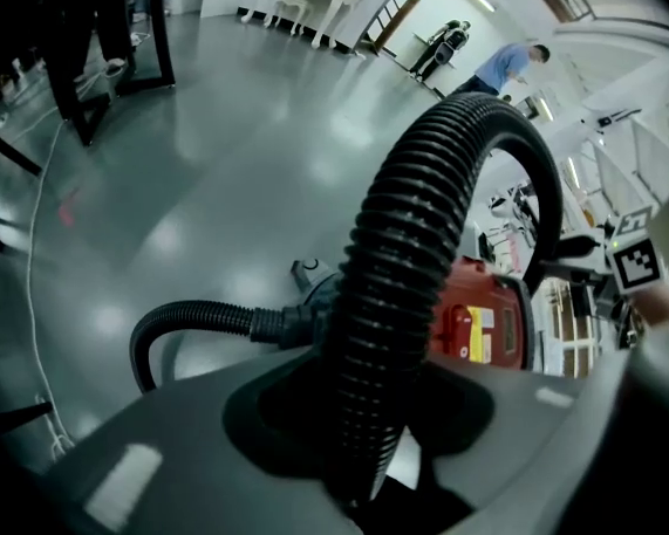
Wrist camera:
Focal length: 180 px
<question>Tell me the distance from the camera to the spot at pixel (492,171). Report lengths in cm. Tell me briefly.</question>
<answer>Maybe 98.7 centimetres.</answer>
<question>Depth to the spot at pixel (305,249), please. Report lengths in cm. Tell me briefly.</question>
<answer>The spot at pixel (305,249) sits about 55.2 centimetres away.</answer>
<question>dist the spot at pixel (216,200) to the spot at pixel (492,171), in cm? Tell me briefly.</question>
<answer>Somewhere around 181.0 centimetres.</answer>
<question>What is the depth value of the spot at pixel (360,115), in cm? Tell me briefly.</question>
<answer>88.2 centimetres, roughly.</answer>
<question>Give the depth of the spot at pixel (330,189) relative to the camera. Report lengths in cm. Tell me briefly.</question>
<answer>Roughly 64.7 centimetres from the viewpoint.</answer>
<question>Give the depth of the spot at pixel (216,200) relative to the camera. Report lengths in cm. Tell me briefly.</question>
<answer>I'd say 47.5 centimetres.</answer>
